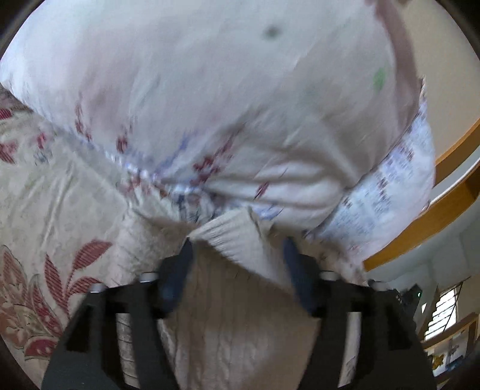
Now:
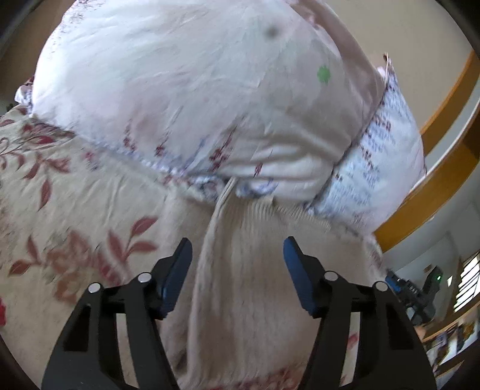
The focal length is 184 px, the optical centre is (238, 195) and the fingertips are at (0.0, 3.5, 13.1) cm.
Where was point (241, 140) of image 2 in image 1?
[246, 148]
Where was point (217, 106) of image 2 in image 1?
[219, 86]
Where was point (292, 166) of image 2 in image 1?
[307, 191]
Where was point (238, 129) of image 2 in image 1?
[247, 130]
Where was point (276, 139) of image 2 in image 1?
[298, 155]
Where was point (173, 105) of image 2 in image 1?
[145, 73]
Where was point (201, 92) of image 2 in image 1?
[196, 58]
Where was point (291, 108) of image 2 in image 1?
[332, 114]
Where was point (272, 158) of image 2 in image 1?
[284, 179]
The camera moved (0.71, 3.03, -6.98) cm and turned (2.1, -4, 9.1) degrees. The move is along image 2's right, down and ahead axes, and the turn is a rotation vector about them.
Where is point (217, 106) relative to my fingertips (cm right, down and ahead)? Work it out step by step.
In image 1: (219, 86)
Lens distortion: too large to triangulate
Estimated depth ~ 15.8 cm
Right of the camera ~ -2.0 cm
Down from the camera ~ -8.4 cm
From the fingertips = (right, down, depth) - fingertips = (-2.0, -8.4, 15.8) - (0.0, 3.5, 13.1) = (-2.0, -11.9, 2.7) cm
If I closed now, would that point be between the fingertips? no
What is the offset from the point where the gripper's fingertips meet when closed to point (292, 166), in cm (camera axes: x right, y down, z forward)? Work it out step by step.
In image 1: (307, 191)
Lens distortion: small
Without the rotation = (307, 191) rotated by (-2.1, 4, -9.1) degrees = (321, 185)
Parallax in x = 321 - 292 = 29 px
Pixels from centre = 321 - 238 = 83 px
Depth = (focal length * move right - pixels from centre * move ahead) / parallax = (184 * 0.71 - 83 * (-6.98)) / 29 = (130.64 - (-579.34)) / 29 = 709.98 / 29 = 24.5 cm
Right of the camera ~ 7.5 cm
Down from the camera ~ -4.1 cm
From the fingertips = (right, down, depth) - fingertips = (7.5, -4.1, 24.5) - (0.0, 3.5, 13.1) = (7.5, -7.6, 11.4) cm
If I closed now, would that point be between the fingertips? no
